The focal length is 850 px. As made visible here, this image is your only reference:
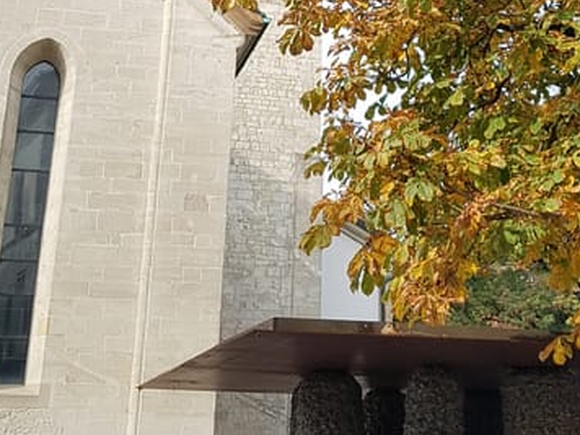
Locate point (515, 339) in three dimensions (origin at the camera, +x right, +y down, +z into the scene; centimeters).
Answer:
(157, 85, 602)

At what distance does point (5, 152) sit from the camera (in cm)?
1244

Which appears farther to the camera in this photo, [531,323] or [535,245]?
[531,323]

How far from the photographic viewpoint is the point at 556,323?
24.6 meters

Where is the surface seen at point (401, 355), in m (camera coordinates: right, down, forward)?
(0.88, 1.09, 6.75)

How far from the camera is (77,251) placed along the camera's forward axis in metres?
12.0

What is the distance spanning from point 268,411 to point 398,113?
40.2ft

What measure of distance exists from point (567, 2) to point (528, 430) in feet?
10.2

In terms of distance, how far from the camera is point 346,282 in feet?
70.3

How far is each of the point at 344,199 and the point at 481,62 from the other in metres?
1.44

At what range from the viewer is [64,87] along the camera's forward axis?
13.0 m

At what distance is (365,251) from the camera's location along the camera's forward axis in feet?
18.0

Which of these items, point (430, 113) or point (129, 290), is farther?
point (129, 290)

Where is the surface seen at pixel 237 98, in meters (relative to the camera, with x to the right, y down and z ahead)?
(-1.26, -2.80, 20.25)

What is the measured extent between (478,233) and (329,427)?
2.90 metres

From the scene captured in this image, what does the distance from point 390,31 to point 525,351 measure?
2.51 m

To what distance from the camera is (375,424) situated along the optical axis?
794cm

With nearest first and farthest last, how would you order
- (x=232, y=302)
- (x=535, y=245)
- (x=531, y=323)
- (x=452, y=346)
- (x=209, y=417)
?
(x=535, y=245) < (x=452, y=346) < (x=209, y=417) < (x=232, y=302) < (x=531, y=323)

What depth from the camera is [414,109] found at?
254 inches

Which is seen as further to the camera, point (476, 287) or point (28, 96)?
point (476, 287)

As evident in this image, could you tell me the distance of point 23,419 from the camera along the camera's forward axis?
36.5ft

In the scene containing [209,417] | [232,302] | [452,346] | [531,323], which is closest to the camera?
[452,346]

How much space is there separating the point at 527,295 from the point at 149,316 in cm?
1594
